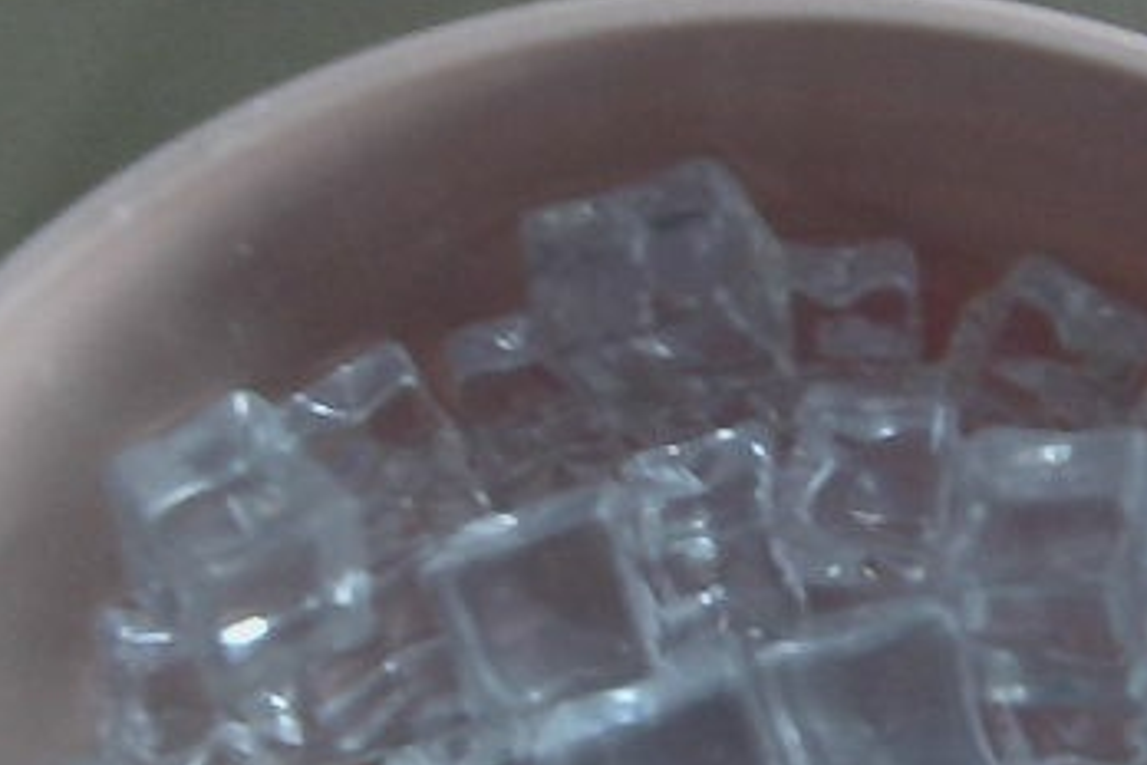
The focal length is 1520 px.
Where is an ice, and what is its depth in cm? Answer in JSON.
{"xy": [871, 697], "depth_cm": 16.1}
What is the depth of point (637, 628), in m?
0.169
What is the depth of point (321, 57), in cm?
23.3
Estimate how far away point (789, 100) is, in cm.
14.8
